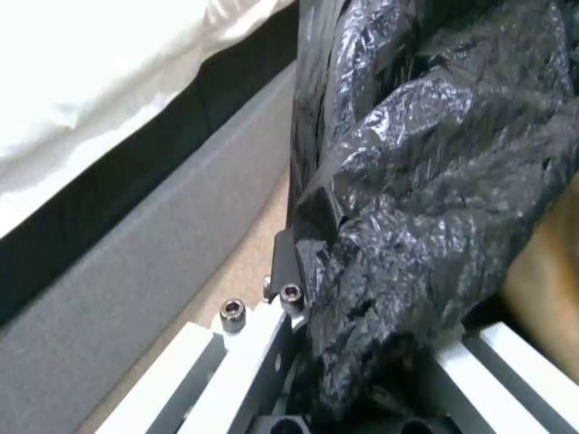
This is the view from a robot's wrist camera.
1. Check whether the distance from the camera to point 68,407 exceeds 180 mm.
yes
2. Based on this photo, what's the distance between point 272,21 and point 66,343? No need to be exact.
About 618 mm apart.
3. Give me the depth of point 167,85. No need to be exact.
About 425 mm from the camera.
4. Find the distance between point 104,133 and the camera. No need to be exact.
Its depth is about 360 mm.
